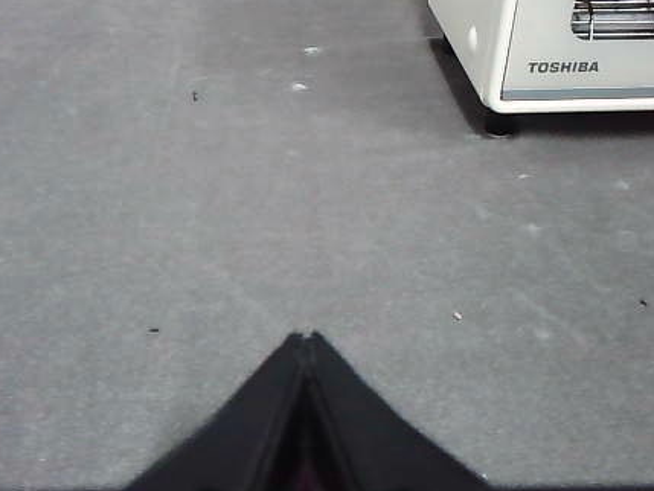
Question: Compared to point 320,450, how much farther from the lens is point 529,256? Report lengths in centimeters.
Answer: 24.1

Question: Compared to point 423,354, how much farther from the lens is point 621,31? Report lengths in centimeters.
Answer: 10.3

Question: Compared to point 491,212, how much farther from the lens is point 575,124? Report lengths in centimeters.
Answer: 8.5

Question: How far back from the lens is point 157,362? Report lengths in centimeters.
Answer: 28.2

